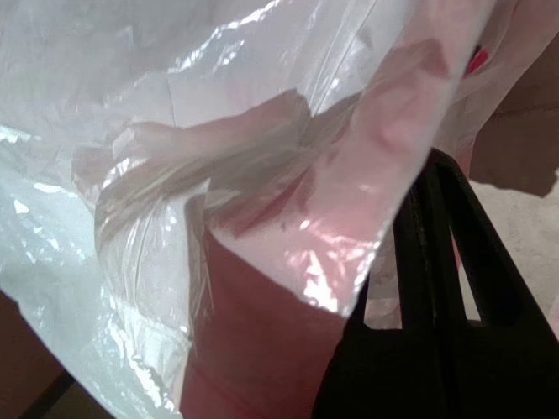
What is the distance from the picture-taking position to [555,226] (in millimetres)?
446

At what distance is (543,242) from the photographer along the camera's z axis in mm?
457

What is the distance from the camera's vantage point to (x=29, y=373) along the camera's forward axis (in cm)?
83.8

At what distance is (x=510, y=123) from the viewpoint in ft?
1.389
